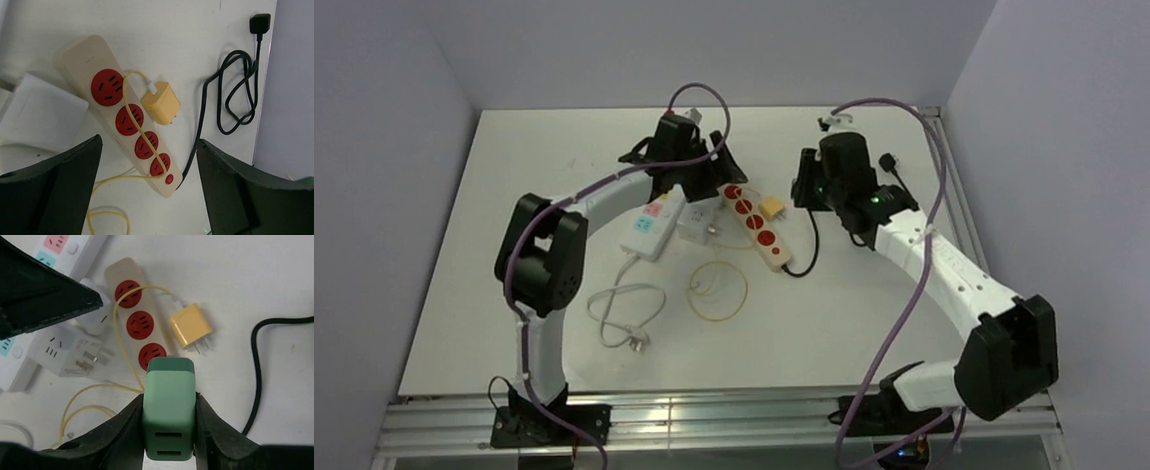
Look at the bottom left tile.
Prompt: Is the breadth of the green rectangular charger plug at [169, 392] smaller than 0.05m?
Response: Yep

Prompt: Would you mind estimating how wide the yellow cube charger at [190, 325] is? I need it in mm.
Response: 42mm

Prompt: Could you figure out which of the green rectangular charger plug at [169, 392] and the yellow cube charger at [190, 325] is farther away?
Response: The yellow cube charger

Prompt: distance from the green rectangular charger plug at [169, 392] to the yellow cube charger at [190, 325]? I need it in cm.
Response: 19.2cm

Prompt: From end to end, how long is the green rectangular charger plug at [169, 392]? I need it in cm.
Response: 5.5cm

